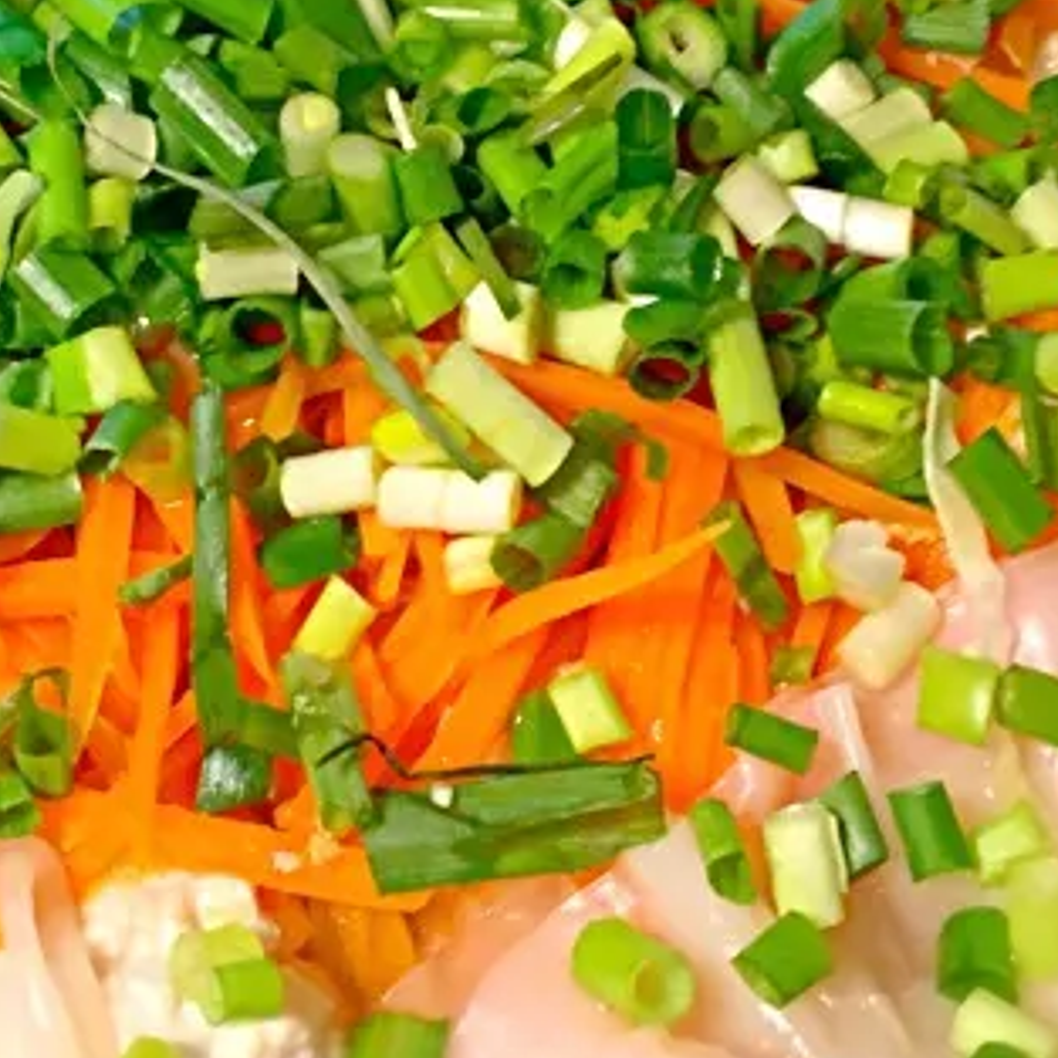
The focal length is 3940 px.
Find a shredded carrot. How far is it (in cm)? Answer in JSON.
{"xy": [99, 596], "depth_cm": 36.5}
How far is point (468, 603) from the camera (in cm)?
36.7
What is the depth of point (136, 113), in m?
0.39
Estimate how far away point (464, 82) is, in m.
0.39
